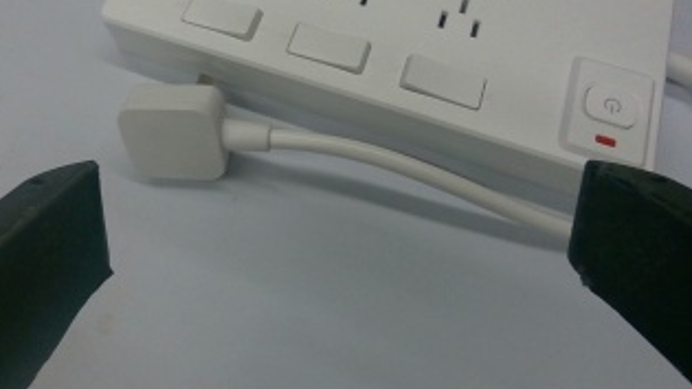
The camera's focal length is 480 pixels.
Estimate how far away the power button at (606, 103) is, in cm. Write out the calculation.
Actual size: about 1.8 cm
Opposite edges: (587, 97), (637, 113)
Apparent size = sqrt((637 - 587)^2 + (113 - 97)^2) = 52 px
Depth = focal length * actual size / apparent size = 480 * 1.8 / 52 = 16.6 cm
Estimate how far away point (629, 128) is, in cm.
16.5
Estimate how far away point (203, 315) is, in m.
0.173
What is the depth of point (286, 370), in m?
0.166
